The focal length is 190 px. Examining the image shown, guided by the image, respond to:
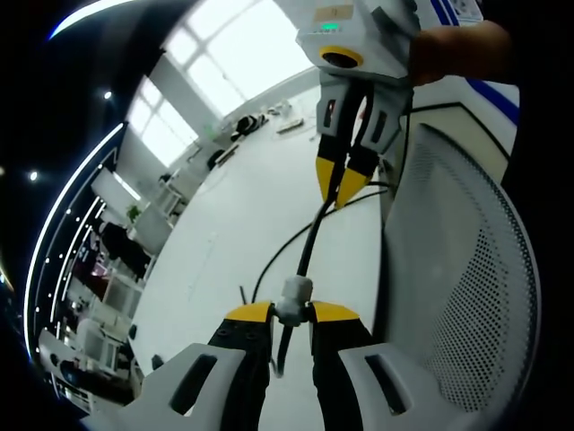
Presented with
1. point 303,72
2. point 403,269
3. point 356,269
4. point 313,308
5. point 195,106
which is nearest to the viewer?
point 313,308

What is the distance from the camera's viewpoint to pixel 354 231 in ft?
1.257

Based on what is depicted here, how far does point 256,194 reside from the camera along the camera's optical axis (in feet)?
2.297

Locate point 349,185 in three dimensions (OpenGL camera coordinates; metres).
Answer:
(0.051, 0.027, -0.159)

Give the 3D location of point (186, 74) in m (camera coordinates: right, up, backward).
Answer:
(-1.464, 1.993, -1.782)

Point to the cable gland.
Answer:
(295, 294)

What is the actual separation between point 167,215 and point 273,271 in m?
2.986

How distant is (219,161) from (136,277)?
91.46 inches

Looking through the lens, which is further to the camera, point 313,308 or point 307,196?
point 307,196

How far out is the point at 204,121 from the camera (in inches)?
94.54

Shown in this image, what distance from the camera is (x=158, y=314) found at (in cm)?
58.0

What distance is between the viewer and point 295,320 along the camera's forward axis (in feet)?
0.330

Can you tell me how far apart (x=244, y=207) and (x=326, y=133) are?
22.59 inches

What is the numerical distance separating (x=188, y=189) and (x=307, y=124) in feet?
9.080

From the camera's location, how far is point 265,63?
1660mm

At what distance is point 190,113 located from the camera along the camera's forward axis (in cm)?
229.4

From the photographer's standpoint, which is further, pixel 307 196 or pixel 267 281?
pixel 307 196

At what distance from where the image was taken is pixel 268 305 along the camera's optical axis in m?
0.100
